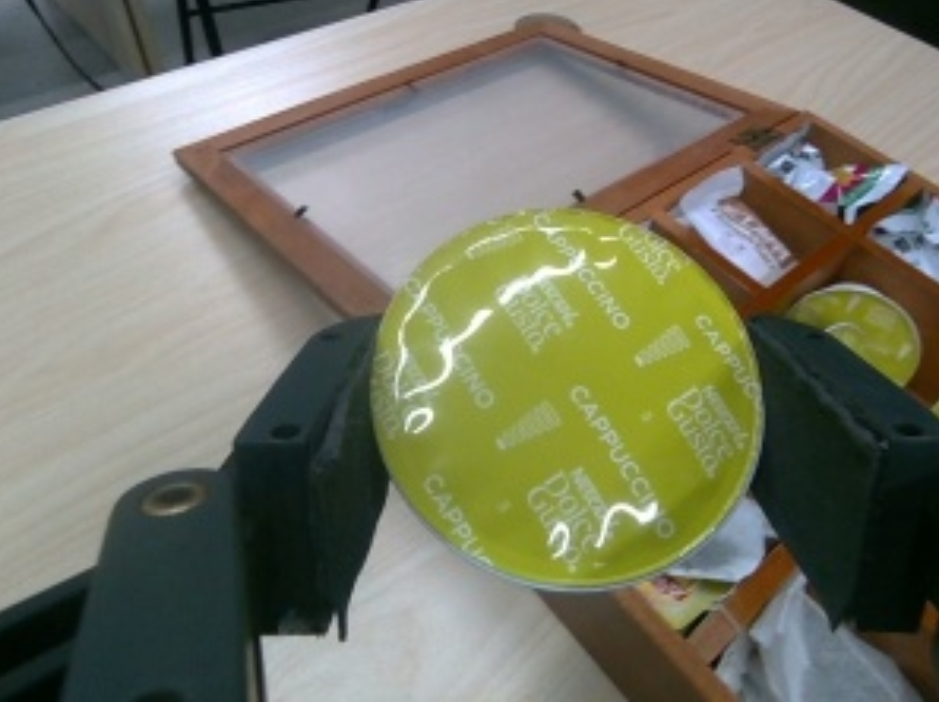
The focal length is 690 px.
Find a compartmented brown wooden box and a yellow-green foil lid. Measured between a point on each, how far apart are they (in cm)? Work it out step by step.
Compartmented brown wooden box: pixel (330, 166), depth ≈ 34.6 cm
Yellow-green foil lid: pixel (570, 422), depth ≈ 8.6 cm
Difference across the image ≈ 13.1 cm
Depth difference = 34.6 - 8.6 = 26.0 cm
Distance = sqrt(difference across the image^2 + depth difference^2) = sqrt(13.1^2 + 26.0^2) = 29.1 cm
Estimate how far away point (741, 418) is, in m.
0.087
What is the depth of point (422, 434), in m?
0.087
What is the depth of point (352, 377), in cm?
8.4
